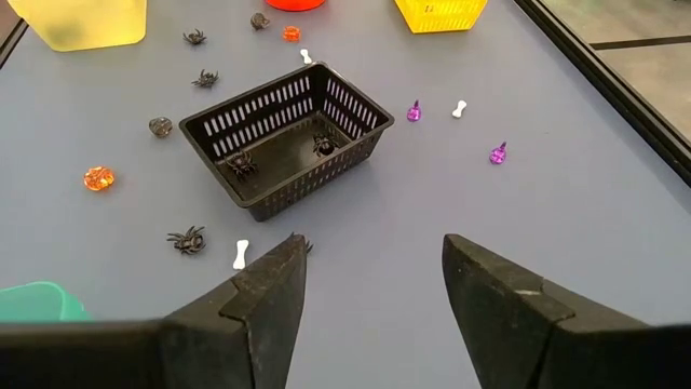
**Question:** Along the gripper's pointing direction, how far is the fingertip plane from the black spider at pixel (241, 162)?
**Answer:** Looks like 231 mm.

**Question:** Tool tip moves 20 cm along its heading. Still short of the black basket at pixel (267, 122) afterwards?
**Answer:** yes

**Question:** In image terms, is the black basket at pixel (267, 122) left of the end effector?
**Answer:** yes

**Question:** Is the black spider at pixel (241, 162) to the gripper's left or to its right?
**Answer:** I'm going with left.

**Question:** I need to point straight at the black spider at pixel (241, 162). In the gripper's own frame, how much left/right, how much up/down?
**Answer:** Shift 108 mm to the left and 36 mm down.

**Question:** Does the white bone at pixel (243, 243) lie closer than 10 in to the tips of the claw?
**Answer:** yes

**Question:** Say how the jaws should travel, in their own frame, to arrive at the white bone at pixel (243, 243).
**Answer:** Measured from the fingertips in the end effector's frame, the white bone at pixel (243, 243) lies 92 mm to the left, 85 mm down and 161 mm forward.

